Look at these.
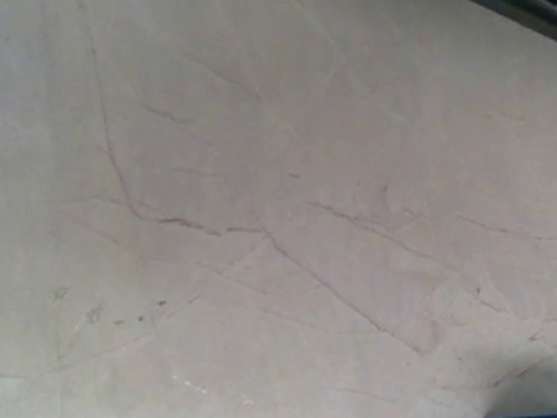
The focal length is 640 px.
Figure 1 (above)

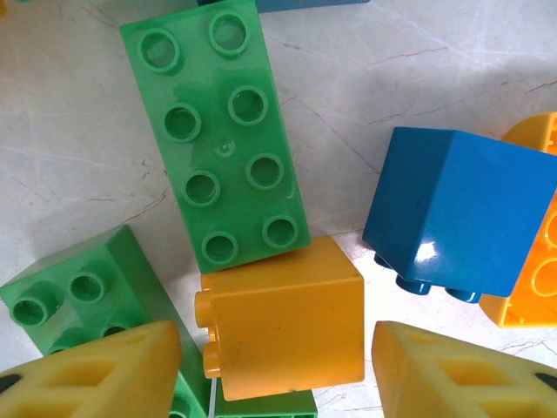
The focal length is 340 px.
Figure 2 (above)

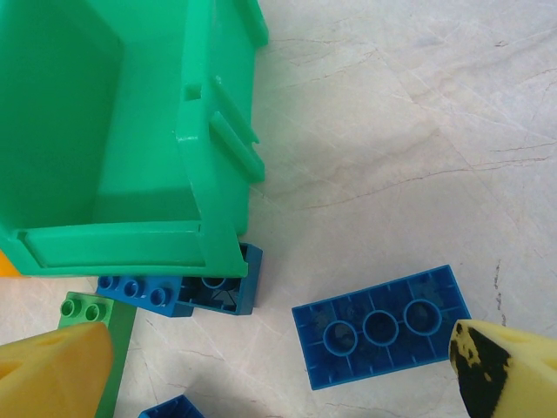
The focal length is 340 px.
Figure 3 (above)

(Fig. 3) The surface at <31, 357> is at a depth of 7 cm.
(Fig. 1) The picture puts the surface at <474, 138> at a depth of 19 cm.
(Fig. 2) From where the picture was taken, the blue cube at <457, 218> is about 8 cm away.
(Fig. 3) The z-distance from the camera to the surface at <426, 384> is 14 cm.
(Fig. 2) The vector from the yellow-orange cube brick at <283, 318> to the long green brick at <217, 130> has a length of 5 cm.
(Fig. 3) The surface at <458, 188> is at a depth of 16 cm.
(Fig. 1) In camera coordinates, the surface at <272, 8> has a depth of 18 cm.
